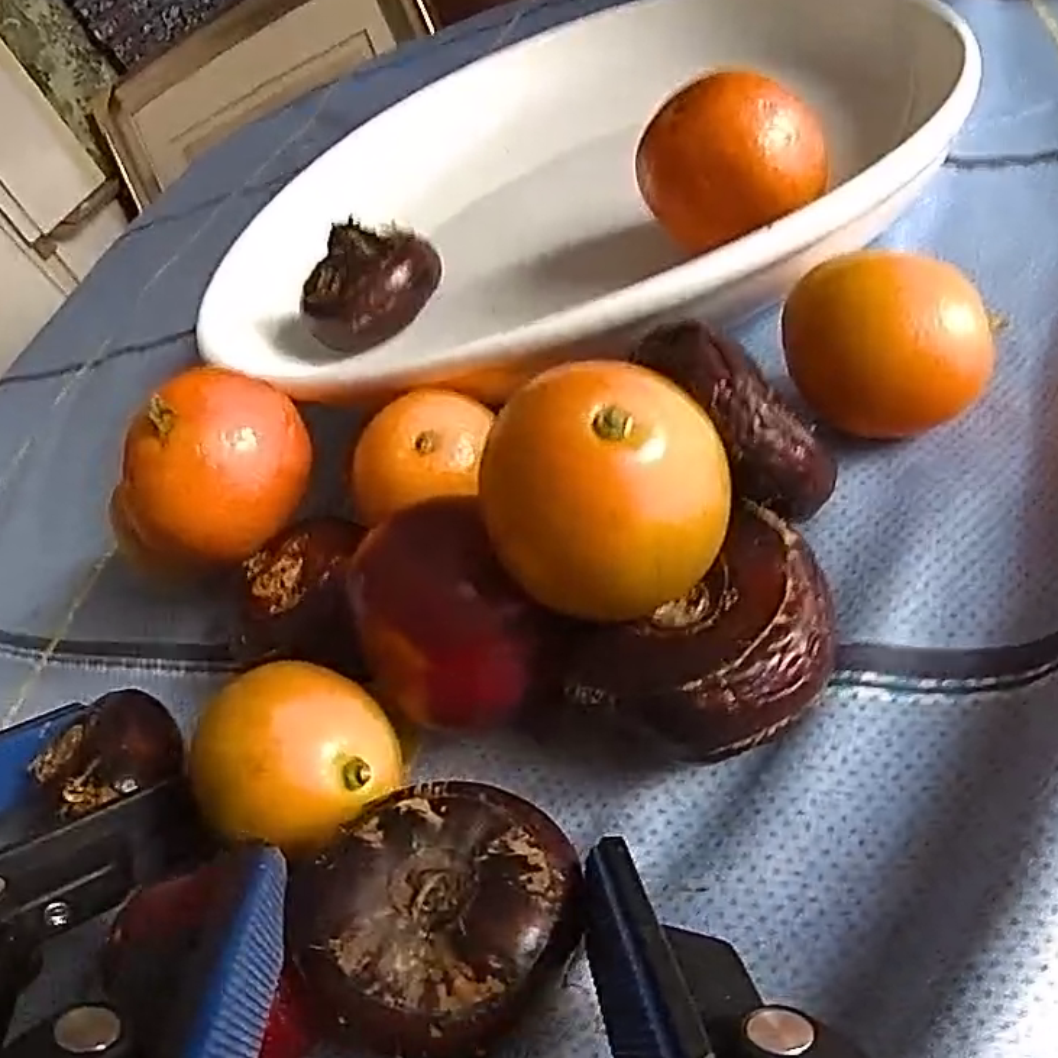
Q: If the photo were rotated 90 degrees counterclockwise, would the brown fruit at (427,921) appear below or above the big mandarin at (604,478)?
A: below
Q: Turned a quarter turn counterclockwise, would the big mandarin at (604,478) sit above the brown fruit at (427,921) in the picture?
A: yes
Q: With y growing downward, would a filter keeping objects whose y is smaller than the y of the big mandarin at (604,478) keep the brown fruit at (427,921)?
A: no
